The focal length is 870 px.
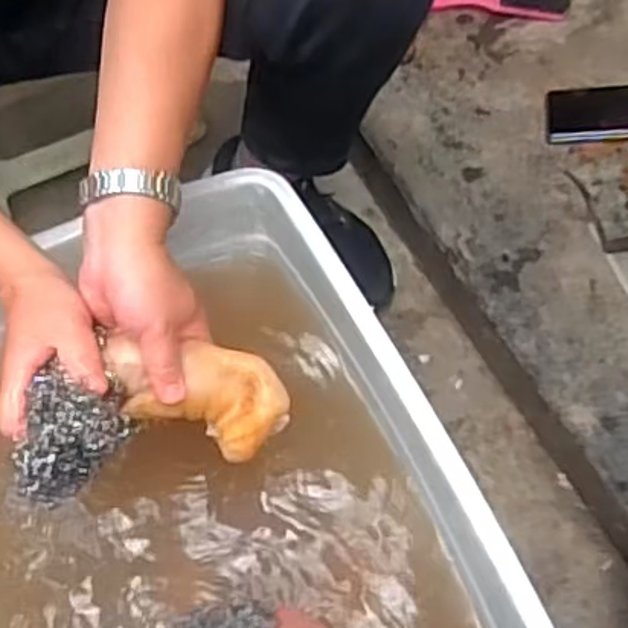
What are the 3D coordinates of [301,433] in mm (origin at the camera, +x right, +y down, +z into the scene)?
(-11, 103, 741)

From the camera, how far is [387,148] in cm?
102.4

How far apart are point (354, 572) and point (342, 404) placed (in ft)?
0.464

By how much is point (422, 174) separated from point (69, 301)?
510mm

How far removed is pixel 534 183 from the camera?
0.998 m

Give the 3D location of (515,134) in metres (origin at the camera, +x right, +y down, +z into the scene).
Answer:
(0.239, -0.211, 1.036)

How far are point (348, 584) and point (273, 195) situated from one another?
1.090 ft

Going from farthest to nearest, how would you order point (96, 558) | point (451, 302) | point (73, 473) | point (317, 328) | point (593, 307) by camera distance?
point (451, 302) → point (593, 307) → point (317, 328) → point (96, 558) → point (73, 473)

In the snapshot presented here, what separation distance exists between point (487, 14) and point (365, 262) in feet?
1.238

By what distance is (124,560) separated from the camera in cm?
70.1

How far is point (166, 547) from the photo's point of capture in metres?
0.706

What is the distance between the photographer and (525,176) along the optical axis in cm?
100.5

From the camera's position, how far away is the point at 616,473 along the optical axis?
833 millimetres

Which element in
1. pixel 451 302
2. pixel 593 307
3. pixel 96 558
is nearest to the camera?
pixel 96 558

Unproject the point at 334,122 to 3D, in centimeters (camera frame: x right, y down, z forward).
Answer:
(2.0, -18.5, 85.3)

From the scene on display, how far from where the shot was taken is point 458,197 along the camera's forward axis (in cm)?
99.3

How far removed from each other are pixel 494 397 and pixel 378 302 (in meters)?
0.169

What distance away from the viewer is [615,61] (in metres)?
1.080

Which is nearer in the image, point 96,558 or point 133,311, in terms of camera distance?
point 133,311

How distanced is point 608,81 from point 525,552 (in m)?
0.581

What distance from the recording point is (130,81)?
1.989 ft

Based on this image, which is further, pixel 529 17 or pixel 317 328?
pixel 529 17

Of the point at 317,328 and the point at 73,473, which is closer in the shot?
the point at 73,473
